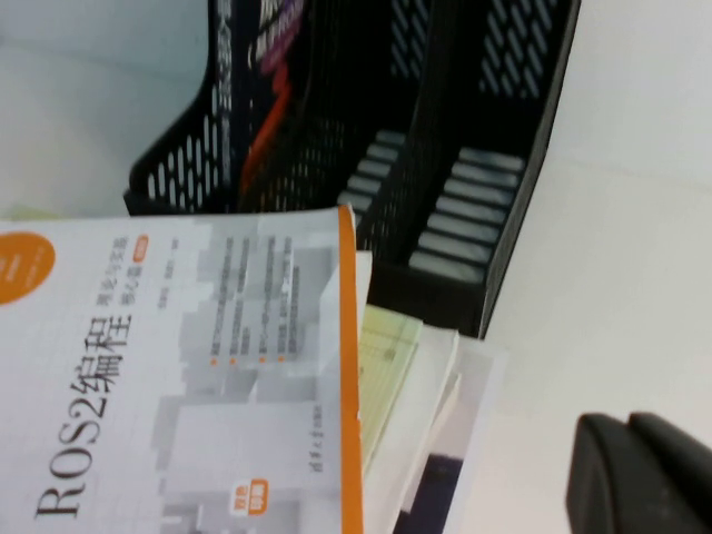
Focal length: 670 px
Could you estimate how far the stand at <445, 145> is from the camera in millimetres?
586
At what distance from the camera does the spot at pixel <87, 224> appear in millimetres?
372
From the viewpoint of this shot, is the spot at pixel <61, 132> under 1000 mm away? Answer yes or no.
yes
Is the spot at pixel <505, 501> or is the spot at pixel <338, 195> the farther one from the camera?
spot at pixel <338, 195>
